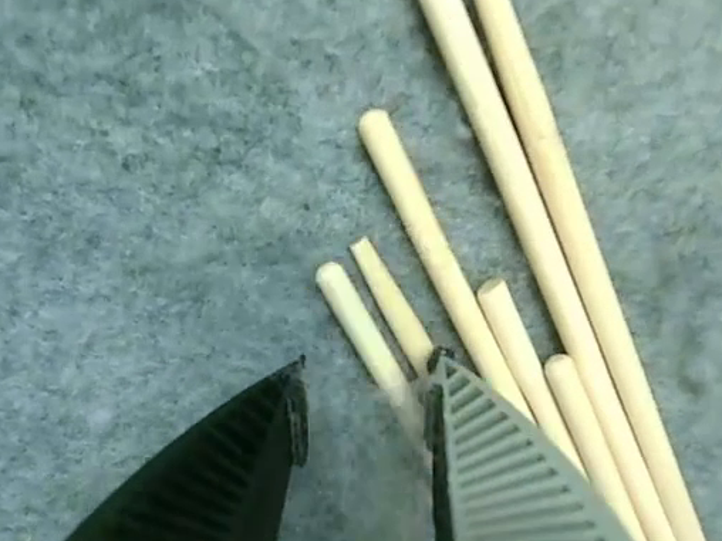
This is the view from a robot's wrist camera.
[request] I need to know if the spot at pixel (564, 344) is closer than 4 inches to the camera.
[reply] no
[request] does the camera sit more than 10 inches from the chopstick at (358, 317)
[reply] no
[request] distance from camera to the spot at pixel (198, 244)?
[reply] 4.6 inches
[request] What's nearer the camera in this picture, the spot at pixel (680, 78) or the spot at pixel (145, 418)?
[reply] the spot at pixel (680, 78)
